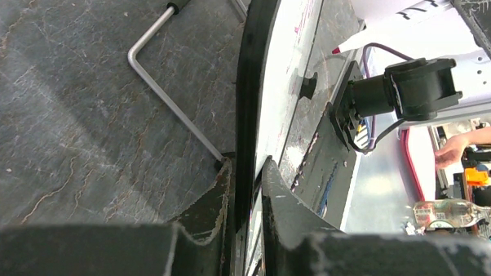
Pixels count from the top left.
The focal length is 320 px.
Input: How much left-right adjustment before the fingers are lined up with the marker? (in mm)
Output: Right 102 mm.
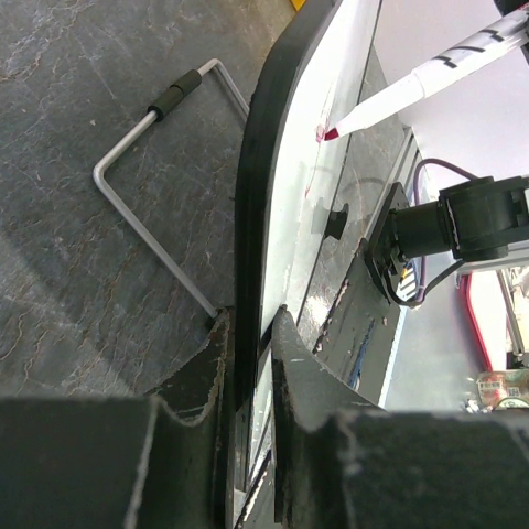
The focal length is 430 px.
Input: How much left-right adjustment before the fingers are lined up with the marker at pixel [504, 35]? (in mm)
Output: Right 77 mm.
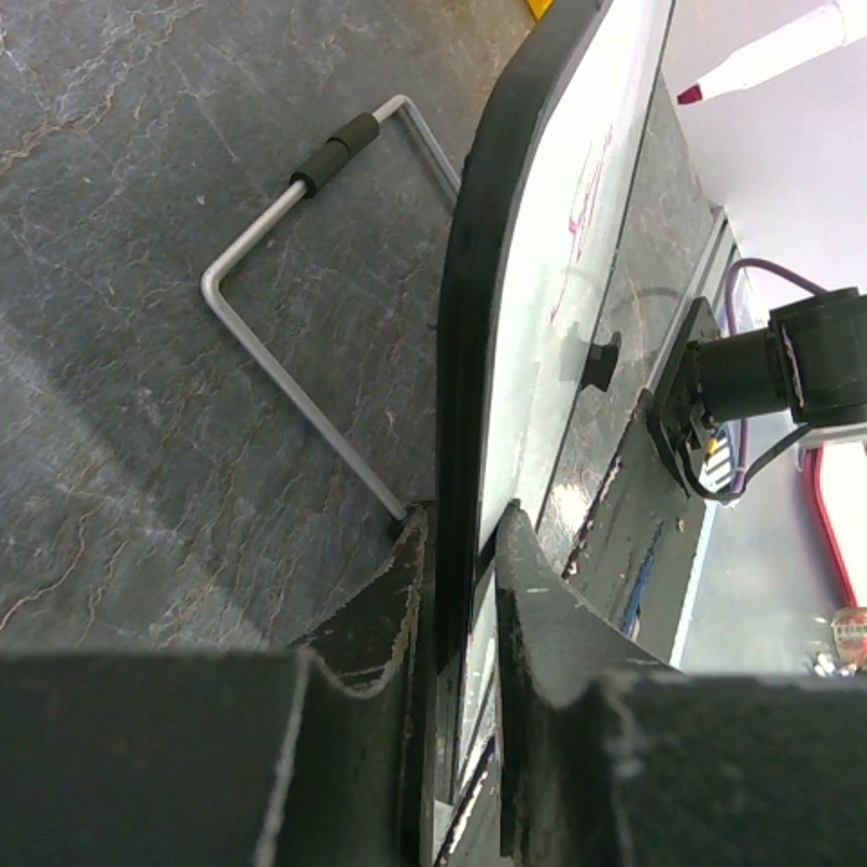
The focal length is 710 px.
Input: How much left-right adjustment before the fingers are lined up with the marker? (in mm)
Output: Right 59 mm.
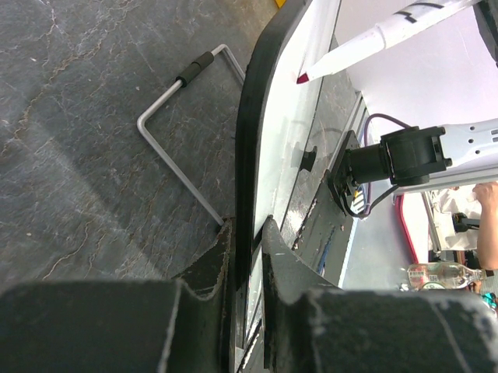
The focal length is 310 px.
Input: How much left-right adjustment before the fingers are lined up with the marker at pixel [419, 15]? (in mm)
Output: Right 60 mm.
